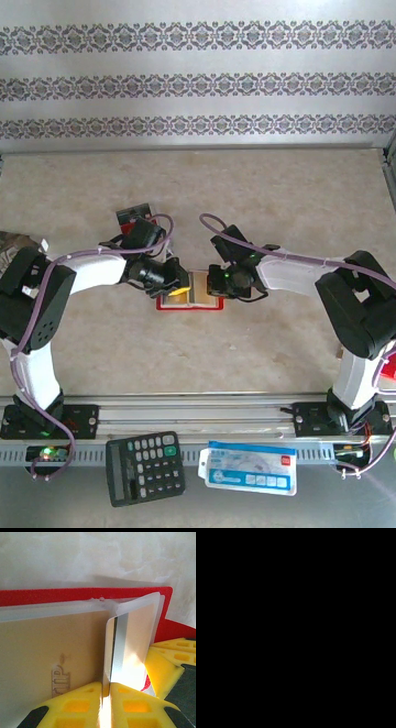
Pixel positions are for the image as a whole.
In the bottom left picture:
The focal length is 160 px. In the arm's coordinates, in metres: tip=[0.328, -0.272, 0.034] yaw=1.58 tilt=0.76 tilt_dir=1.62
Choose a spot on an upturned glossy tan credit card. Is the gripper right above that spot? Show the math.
Upturned glossy tan credit card: at (130, 642)
Spot straight below the gripper: (98, 684)
Error right in the picture ≈ 0.026 m
Error up in the picture ≈ 0.020 m
Picture right, in the arm's axes = (cos(yaw), sin(yaw)) = (cos(1.58), sin(1.58)) = (-0.009, 1.000)
Picture up, in the arm's axes = (-sin(yaw), cos(yaw)) = (-1.000, -0.009)
Move = error right · picture right + error up · picture up = 0.026 · (-0.009, 1.000) + 0.020 · (-1.000, -0.009) = (-0.020, 0.026) m
Goal = tip + move = (0.328, -0.272) + (-0.020, 0.026) = (0.308, -0.246) m
Length of the move = √((-0.020)² + 0.026²) = 0.033 m
Lined up (within 0.02 m)? 0.033 ≥ 0.02, so no
